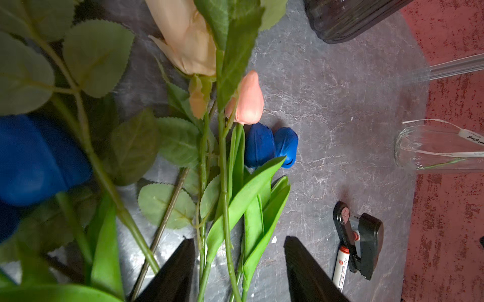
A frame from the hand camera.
Prompt: How do I reposition the tool tip sideways and up or down so it's aimed at the pink tulip located at (251, 98), in inches? A rough figure will do. Count right and down as positive.
Response: (0, -2)

Prompt: How do I reposition the tool tip sideways and up or down so it's aimed at the blue tulip located at (286, 140), in inches? A rough figure will do. Positive means right and down.
Response: (2, -1)

Prompt: Is 7 inches more than the distance from the fingertips to the stem located at (162, 228)? (yes/no)
Response: Yes

Prompt: Tell me whether the jaws would still fall short of the pink tulip located at (251, 98) once pushed 8 inches along their axis. (yes/no)
Response: No

